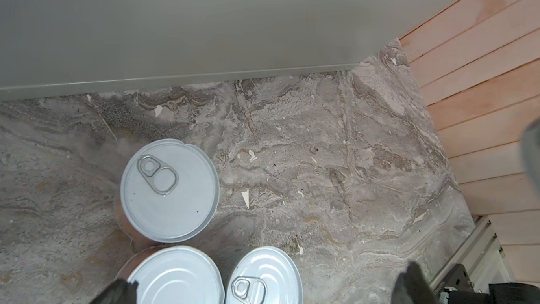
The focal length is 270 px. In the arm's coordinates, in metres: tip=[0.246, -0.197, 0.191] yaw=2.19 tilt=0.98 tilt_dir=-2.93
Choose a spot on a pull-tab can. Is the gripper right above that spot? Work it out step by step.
Pull-tab can: at (258, 273)
Going straight down, the gripper lands at: (171, 277)
Gap right in the image: about 0.072 m
Gap up in the image: about 0.000 m
Image right, in the arm's axes = (cos(yaw), sin(yaw)) = (cos(2.19), sin(2.19)) = (-0.580, 0.814)
Image up, in the arm's axes = (-sin(yaw), cos(yaw)) = (-0.814, -0.580)
Move = gap right * image right + gap up * image up = 0.072 * (-0.580, 0.814) + 0.000 * (-0.814, -0.580) = (-0.042, 0.059) m
New position = tip + move = (0.246, -0.197) + (-0.042, 0.059) = (0.204, -0.138) m
Length of the move = sqrt((-0.042)^2 + 0.059^2) = 0.072 m
Lined up (within 0.02 m)? 0.072 >= 0.02, so no
